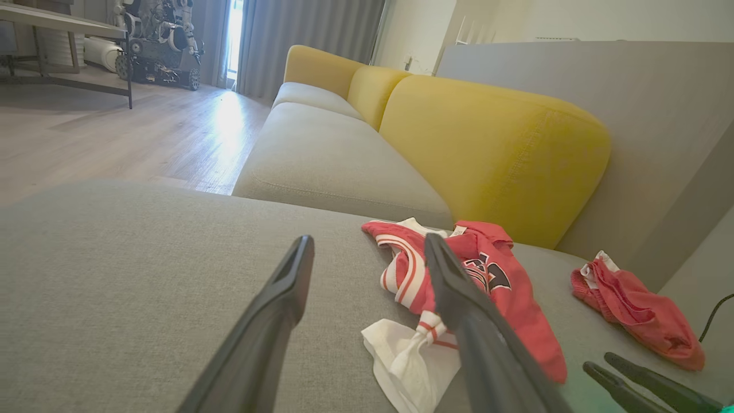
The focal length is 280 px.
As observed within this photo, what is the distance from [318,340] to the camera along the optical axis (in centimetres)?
24.3

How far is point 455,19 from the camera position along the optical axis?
1650 mm

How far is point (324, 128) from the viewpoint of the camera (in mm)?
1082

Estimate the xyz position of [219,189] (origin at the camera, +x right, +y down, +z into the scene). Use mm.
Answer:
(-630, -131, 1189)

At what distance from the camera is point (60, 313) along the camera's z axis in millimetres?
202

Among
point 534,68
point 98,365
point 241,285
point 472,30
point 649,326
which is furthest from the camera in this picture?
point 472,30

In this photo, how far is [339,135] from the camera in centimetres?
104.6

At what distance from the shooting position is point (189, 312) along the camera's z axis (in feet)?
0.76

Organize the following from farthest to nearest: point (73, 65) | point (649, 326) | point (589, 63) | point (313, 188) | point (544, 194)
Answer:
point (73, 65) → point (589, 63) → point (544, 194) → point (313, 188) → point (649, 326)

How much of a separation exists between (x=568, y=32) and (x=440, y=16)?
885 millimetres

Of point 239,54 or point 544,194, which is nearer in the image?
point 544,194

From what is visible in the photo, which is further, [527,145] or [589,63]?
[589,63]

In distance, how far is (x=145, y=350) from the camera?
198mm

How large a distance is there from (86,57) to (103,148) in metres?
2.21

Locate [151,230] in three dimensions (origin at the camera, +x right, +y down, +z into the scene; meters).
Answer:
(-0.244, 0.013, 0.311)

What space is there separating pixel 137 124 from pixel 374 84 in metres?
1.44

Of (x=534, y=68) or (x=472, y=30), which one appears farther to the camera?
(x=472, y=30)

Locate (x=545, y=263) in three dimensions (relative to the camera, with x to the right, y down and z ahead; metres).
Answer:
(0.340, 0.083, 0.528)

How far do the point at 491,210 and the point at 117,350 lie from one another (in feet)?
2.42

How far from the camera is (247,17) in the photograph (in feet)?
9.60

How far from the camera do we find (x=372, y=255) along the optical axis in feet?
1.23

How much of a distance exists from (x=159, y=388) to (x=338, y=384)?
4.86 inches

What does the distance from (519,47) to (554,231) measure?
808 millimetres
